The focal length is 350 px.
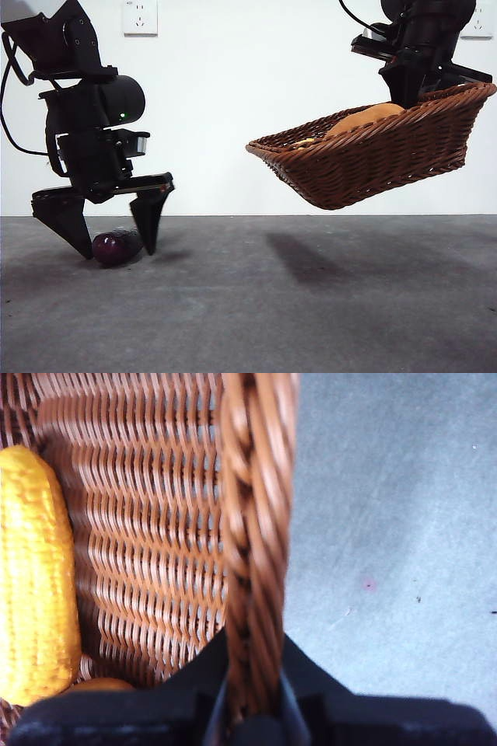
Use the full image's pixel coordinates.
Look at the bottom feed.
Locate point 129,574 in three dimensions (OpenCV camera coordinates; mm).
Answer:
(-67, 8, 188)

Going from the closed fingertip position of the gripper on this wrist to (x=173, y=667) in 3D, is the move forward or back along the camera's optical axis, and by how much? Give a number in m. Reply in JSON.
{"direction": "forward", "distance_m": 0.049}

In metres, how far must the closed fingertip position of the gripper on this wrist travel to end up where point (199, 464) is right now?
0.078

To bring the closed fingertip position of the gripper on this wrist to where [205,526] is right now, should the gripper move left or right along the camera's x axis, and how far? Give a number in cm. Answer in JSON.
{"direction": "left", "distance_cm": 2.3}

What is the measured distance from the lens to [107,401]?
177 millimetres

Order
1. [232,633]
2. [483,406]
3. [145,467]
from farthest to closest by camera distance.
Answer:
[483,406] → [145,467] → [232,633]

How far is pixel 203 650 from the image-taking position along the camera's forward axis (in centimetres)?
10.1

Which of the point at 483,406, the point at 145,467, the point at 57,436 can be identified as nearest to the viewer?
the point at 145,467

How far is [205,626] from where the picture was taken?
0.563ft

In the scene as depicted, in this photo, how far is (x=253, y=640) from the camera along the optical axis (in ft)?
0.288

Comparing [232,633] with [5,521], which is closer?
[232,633]

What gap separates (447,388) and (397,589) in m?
0.145

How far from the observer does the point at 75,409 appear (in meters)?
0.187

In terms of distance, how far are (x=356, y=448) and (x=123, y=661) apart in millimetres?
209

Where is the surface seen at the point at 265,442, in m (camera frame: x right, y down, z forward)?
(0.002, -0.025, 0.075)

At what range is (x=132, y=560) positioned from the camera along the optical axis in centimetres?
18.5

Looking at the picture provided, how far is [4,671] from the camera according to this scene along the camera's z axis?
0.186m

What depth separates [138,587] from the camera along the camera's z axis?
186mm

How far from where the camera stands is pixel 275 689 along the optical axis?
87 mm

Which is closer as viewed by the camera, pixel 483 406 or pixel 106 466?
pixel 106 466

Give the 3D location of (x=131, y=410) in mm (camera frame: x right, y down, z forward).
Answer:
(-61, -72, 172)

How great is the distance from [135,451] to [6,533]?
0.079 metres

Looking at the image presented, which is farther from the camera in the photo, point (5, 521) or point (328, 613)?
point (328, 613)

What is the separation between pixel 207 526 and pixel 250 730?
0.108 m

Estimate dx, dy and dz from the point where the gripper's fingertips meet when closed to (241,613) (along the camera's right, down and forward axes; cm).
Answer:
(-0.3, -1.2, -4.7)

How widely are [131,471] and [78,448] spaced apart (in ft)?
0.126
